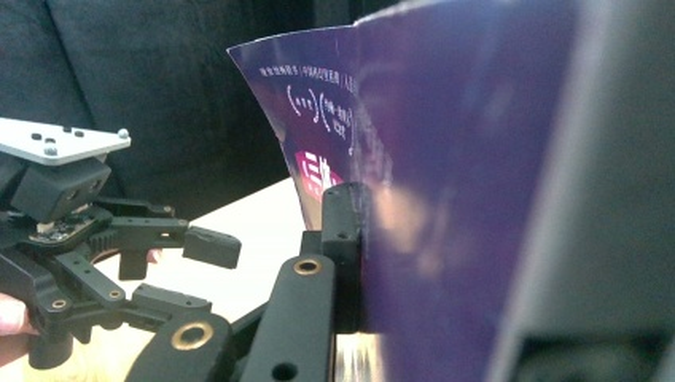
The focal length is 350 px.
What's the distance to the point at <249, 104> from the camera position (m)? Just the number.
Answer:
1.305
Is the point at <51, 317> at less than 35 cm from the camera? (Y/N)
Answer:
Y
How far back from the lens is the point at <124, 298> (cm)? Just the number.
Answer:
17.7
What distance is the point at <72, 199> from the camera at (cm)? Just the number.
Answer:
20.0
